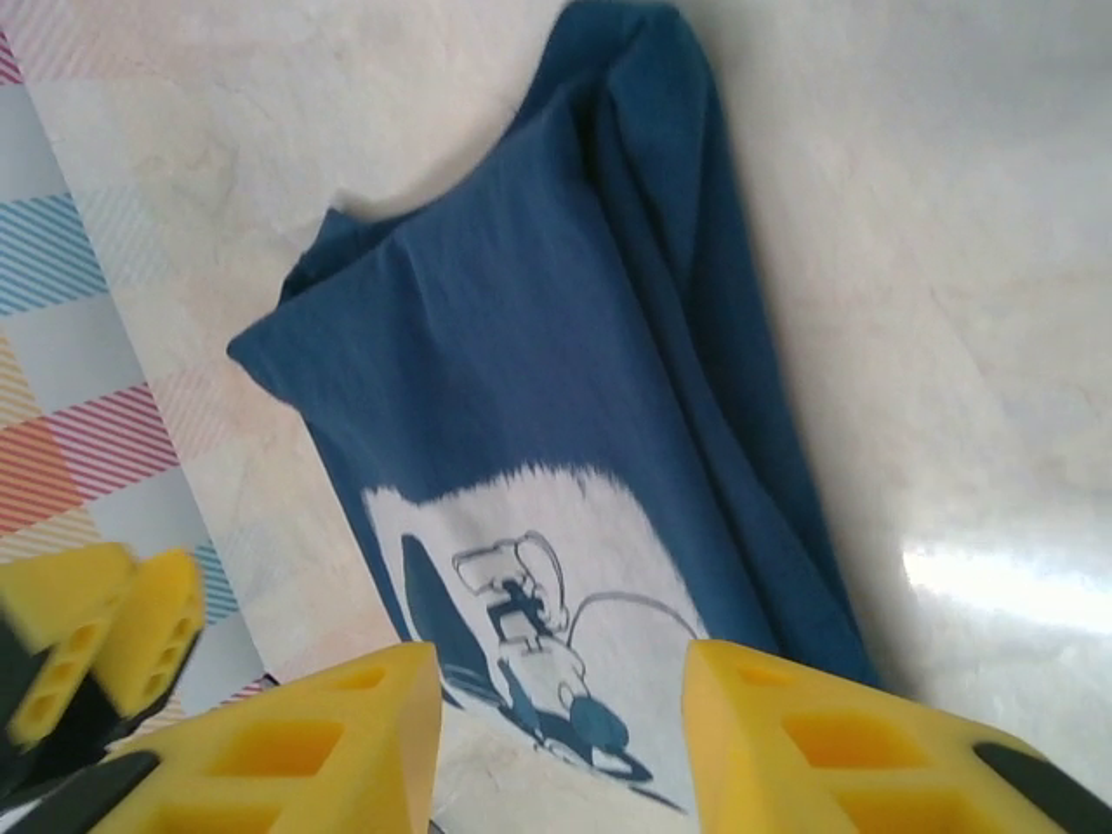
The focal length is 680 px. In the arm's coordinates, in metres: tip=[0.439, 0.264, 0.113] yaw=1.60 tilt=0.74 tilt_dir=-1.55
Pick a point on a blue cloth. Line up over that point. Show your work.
Blue cloth: pixel (527, 365)
Going straight down, the gripper lands at: (845, 427)
Offset right in the image ≈ -0.075 m
Offset up in the image ≈ 0.005 m
Image right, in the arm's axes = (cos(yaw), sin(yaw)) = (cos(1.60), sin(1.60)) = (-0.029, 1.000)
Image up, in the arm's axes = (-sin(yaw), cos(yaw)) = (-1.000, -0.029)
Move = offset right * image right + offset up * image up = -0.075 * (-0.029, 1.000) + 0.005 * (-1.000, -0.029) = (-0.003, -0.075) m
New position = tip + move = (0.439, 0.264) + (-0.003, -0.075) = (0.436, 0.189) m
Length of the move = sqrt((-0.003)^2 + (-0.075)^2) = 0.075 m
Lined up before the move (within 0.02 m)? 0.075 >= 0.02, so no
